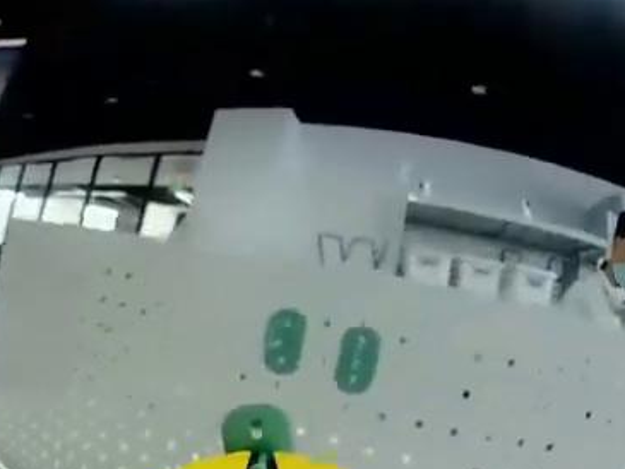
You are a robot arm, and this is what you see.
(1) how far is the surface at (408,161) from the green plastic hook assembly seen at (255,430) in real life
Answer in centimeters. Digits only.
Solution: 283.3
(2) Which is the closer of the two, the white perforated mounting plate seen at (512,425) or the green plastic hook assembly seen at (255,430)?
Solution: green plastic hook assembly
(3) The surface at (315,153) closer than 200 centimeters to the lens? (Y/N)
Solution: N
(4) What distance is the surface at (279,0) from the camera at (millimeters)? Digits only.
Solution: 1823
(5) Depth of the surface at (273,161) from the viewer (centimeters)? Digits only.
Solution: 288.4
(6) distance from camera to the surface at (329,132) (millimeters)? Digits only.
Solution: 2955
